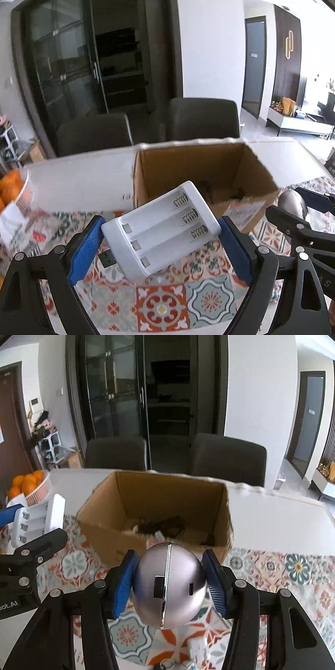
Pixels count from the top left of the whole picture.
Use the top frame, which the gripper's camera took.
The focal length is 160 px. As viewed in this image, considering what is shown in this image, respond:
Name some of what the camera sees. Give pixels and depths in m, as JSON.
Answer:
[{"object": "white three-slot battery charger", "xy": [161, 232], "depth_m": 0.106}, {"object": "patterned tablecloth", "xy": [163, 307], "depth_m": 0.206}]

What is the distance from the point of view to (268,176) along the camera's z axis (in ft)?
0.80

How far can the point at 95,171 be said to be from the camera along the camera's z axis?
1.669 feet

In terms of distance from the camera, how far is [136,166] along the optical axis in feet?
0.89

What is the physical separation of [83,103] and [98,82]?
27.8 cm

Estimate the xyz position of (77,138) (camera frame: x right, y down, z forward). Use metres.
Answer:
(-0.404, -0.136, 0.627)

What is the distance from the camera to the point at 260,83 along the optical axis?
2.92 m

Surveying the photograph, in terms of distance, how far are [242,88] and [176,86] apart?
2.153ft

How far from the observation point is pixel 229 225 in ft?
0.32

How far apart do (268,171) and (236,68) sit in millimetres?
1364

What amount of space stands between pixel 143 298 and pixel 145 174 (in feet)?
0.87

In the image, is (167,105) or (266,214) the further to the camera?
(167,105)

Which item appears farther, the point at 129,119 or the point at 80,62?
the point at 129,119

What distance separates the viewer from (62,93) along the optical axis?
1.19 metres

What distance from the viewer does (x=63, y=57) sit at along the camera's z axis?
37.81 inches

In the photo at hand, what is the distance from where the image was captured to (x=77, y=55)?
0.99 m

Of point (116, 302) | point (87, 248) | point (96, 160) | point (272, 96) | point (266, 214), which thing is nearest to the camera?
point (87, 248)

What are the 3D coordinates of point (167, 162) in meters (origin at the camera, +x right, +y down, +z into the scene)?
(0.001, -0.011, 0.334)
